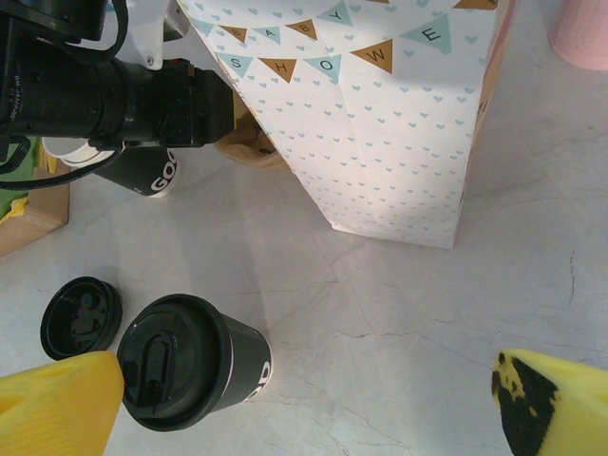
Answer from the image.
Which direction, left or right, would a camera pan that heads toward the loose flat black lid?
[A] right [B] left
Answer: B
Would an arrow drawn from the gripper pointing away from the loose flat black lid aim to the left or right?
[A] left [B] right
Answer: B
